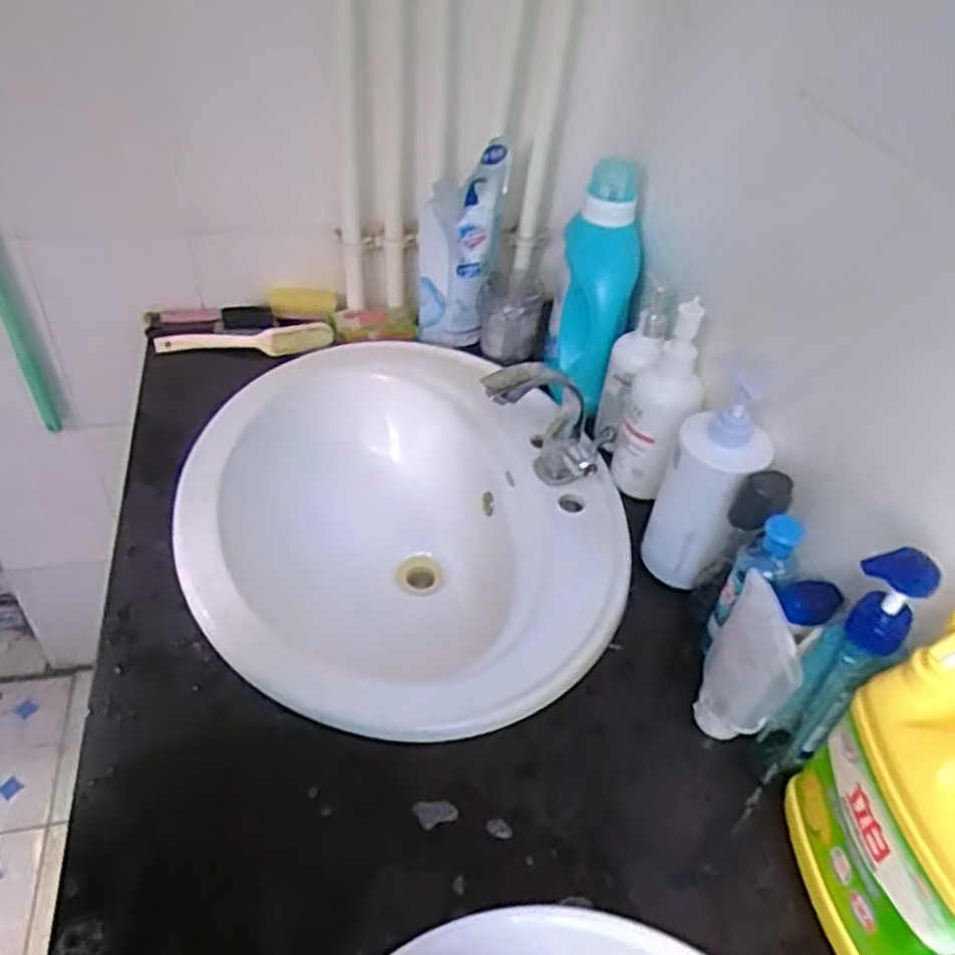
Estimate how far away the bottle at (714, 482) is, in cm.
71.5
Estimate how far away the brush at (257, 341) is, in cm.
99.5
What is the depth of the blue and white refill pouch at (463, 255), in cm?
100.0
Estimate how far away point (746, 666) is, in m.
0.593
